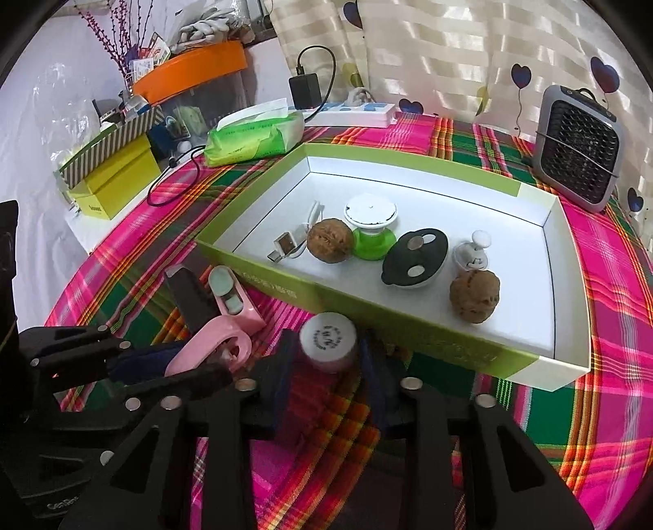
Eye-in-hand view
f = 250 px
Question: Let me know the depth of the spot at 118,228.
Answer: The depth is 278 mm.

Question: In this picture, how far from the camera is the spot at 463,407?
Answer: 66 mm.

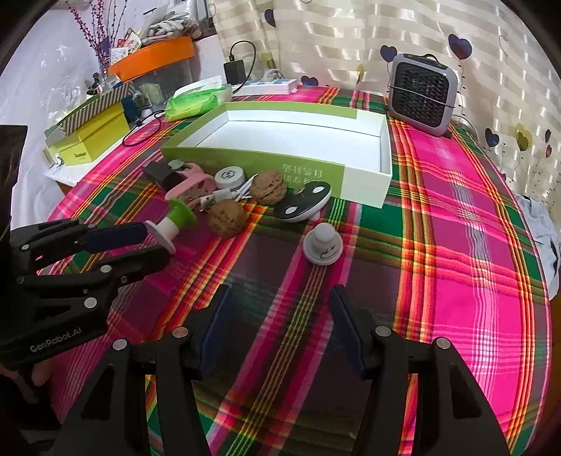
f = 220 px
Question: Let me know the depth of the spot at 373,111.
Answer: The depth is 329 mm.

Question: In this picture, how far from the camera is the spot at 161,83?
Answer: 428 mm.

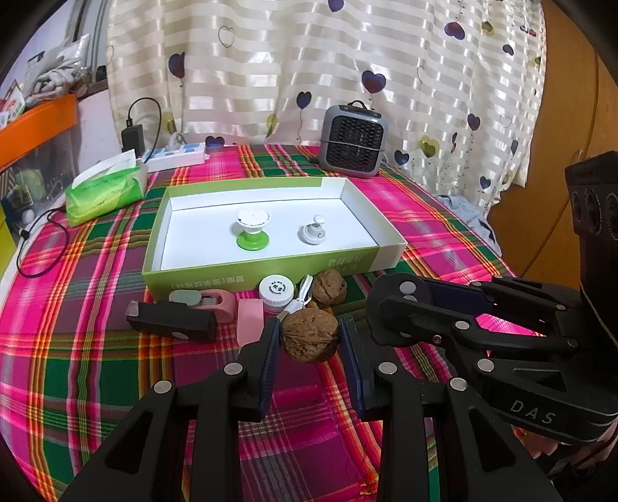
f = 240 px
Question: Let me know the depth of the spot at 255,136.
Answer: The depth is 495 mm.

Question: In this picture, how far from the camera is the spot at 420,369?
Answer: 161 mm.

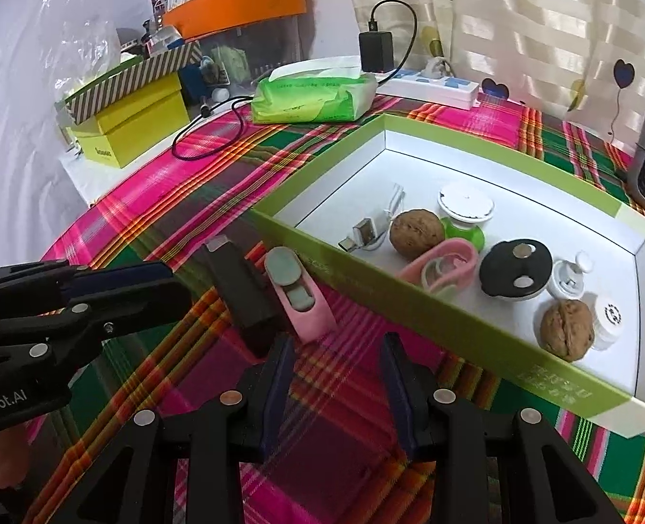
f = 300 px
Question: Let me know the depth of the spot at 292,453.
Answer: The depth is 103 mm.

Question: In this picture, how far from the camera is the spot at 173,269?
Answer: 183 mm.

